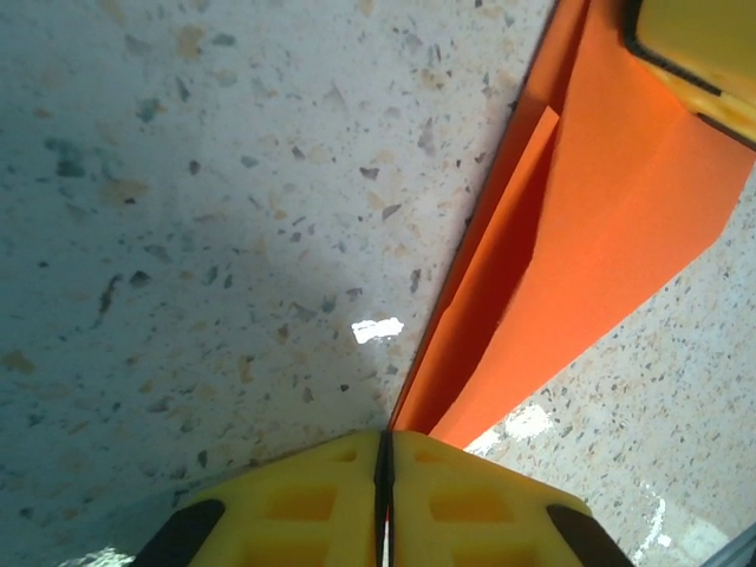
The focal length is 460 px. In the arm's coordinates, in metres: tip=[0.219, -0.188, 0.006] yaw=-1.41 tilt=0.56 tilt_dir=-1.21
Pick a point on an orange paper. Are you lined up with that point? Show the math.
Orange paper: at (610, 188)
Going straight down, the gripper lands at: (382, 449)
Error right in the image ~ 0.056 m
Error up in the image ~ 0.049 m
Image right, in the arm's axes = (cos(yaw), sin(yaw)) = (cos(-1.41), sin(-1.41)) = (0.160, -0.987)
Image up, in the arm's axes = (-sin(yaw), cos(yaw)) = (0.987, 0.160)
Move = error right * image right + error up * image up = 0.056 * (0.160, -0.987) + 0.049 * (0.987, 0.160) = (0.057, -0.047) m
New position = tip + move = (0.219, -0.188) + (0.057, -0.047) = (0.276, -0.235) m
Length of the move = sqrt(0.057**2 + (-0.047)**2) = 0.074 m
Lined up (within 0.02 m)? 0.074 >= 0.02, so no
